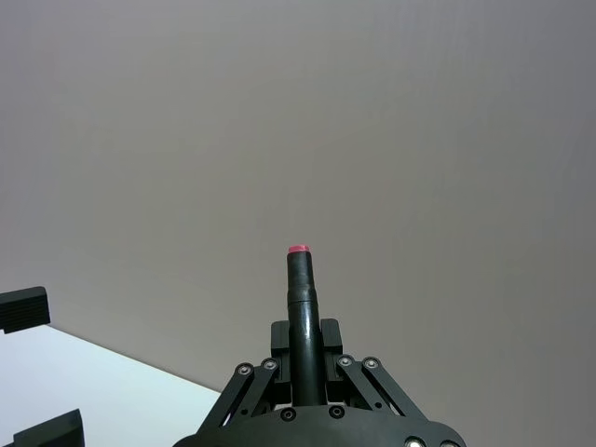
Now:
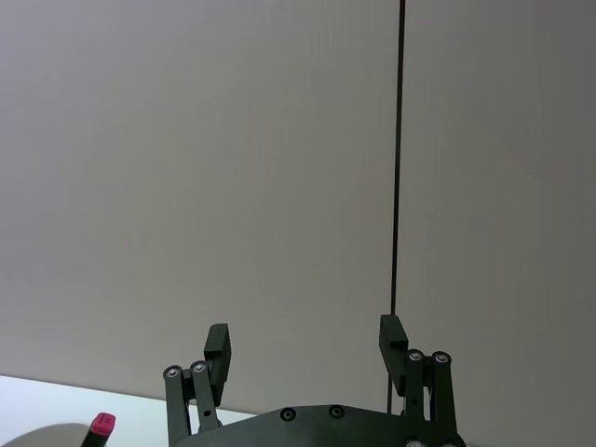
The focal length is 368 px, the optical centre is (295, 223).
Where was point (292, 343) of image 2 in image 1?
[532, 392]
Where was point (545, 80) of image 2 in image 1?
out of view
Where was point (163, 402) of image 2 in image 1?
hidden
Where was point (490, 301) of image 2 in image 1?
out of view
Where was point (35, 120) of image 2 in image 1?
[249, 50]
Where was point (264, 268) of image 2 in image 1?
[524, 283]
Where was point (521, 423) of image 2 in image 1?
out of view
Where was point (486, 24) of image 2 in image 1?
out of view
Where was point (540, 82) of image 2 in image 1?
out of view
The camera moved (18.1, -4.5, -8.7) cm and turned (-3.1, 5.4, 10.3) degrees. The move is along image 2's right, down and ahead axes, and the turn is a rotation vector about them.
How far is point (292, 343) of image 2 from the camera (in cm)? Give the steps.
Match in image 1: (532, 392)
Lens distortion: small
Corrected for the turn = (532, 392) rotated by (3.1, -5.4, -10.3) degrees = (504, 322)
Disparity in x = 504 - 292 = 212 px
Pixels from centre = 504 - 295 = 209 px
Depth = (focal length × move right - pixels from centre × move ahead) / disparity = (368 × 18.1 - 209 × (-8.7)) / 212 = (6660.8 - (-1818.3)) / 212 = 8479.1 / 212 = 40.0 cm
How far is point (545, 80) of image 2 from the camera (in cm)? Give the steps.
Match in image 1: out of view, so can't triangulate
Depth by eye ≈ 27.0 cm
